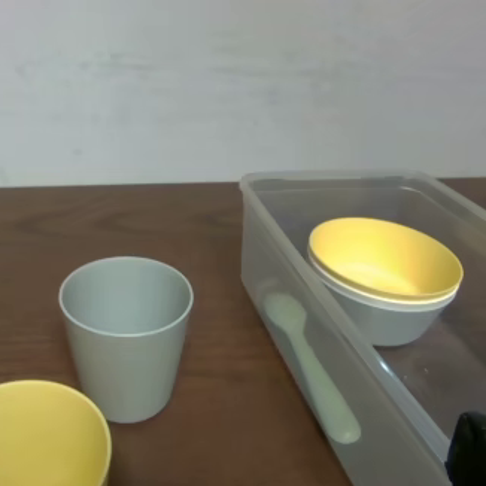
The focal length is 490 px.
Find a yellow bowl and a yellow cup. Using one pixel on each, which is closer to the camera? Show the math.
Yellow bowl: pixel (379, 255), depth: about 42.0 cm
Yellow cup: pixel (48, 442), depth: about 23.2 cm
Depths: 23.2 < 42.0
Closer to the camera: yellow cup
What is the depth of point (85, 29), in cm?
50.0
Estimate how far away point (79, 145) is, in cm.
56.7
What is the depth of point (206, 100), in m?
0.57
